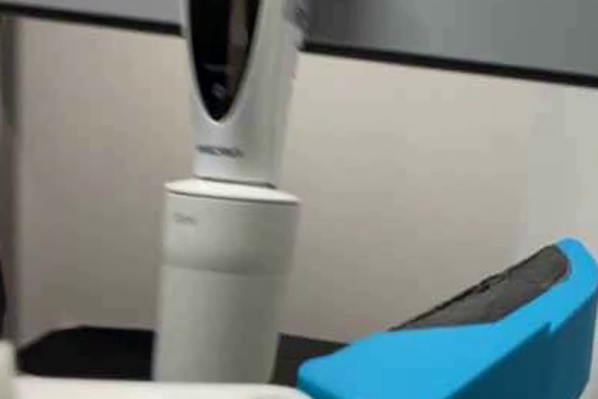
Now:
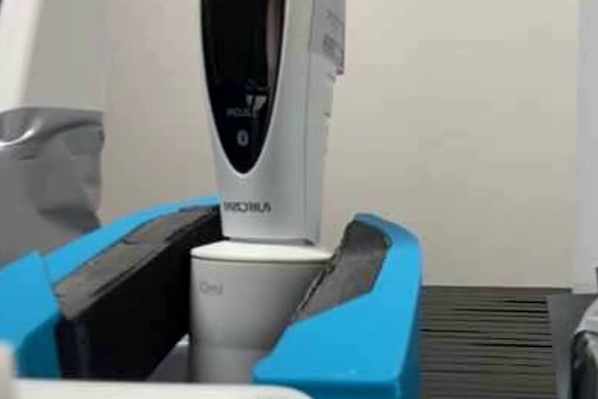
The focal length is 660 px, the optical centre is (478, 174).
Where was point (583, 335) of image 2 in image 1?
out of view
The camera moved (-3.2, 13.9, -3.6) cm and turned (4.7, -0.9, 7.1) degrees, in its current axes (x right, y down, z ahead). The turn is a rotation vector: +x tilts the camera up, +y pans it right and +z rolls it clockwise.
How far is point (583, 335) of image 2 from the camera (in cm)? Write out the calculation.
Match in image 1: out of view, so can't triangulate
Estimated depth ≈ 26.3 cm
